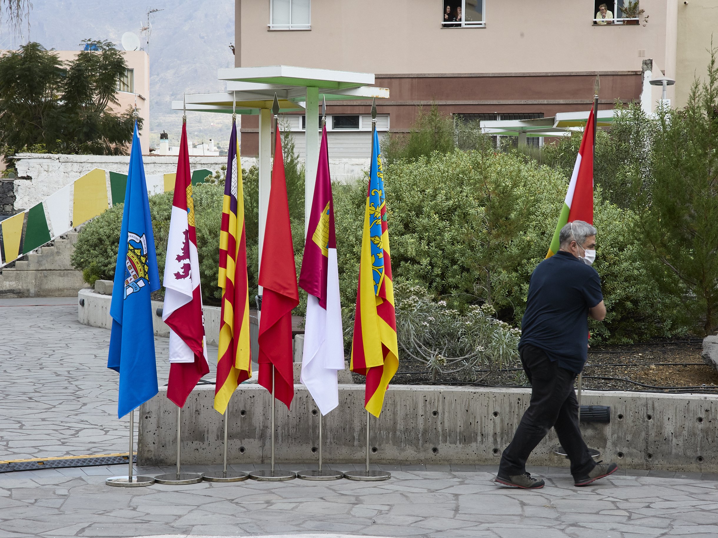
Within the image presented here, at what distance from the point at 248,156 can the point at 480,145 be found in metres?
10.5

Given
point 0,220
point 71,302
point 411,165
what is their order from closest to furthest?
1. point 411,165
2. point 71,302
3. point 0,220

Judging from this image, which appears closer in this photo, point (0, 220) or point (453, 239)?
point (453, 239)

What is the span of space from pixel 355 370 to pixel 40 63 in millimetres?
32921

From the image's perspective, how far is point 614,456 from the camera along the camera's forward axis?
7054mm

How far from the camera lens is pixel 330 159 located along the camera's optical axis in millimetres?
26201

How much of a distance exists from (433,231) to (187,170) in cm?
497

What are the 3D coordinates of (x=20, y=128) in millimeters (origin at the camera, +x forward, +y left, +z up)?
(35741, 13820, 5743)

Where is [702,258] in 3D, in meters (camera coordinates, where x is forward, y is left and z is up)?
(8.82, -3.43, 0.10)

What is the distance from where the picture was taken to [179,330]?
6.58 meters

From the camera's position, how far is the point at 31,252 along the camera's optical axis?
22.2 metres

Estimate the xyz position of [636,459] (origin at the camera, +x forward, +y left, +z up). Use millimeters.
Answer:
(7039, -2216, -1527)

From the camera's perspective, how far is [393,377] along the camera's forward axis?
725 centimetres

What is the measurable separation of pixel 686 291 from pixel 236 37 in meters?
22.5

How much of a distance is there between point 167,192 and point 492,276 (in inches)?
431

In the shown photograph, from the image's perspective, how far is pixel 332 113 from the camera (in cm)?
2692

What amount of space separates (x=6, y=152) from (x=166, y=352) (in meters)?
27.0

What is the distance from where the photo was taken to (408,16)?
27.1 m

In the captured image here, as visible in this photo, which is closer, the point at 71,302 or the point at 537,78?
the point at 71,302

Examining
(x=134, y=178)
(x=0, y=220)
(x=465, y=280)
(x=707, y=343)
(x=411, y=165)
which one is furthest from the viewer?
(x=0, y=220)

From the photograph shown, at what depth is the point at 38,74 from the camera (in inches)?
1395

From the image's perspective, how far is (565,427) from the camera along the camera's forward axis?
6441 mm
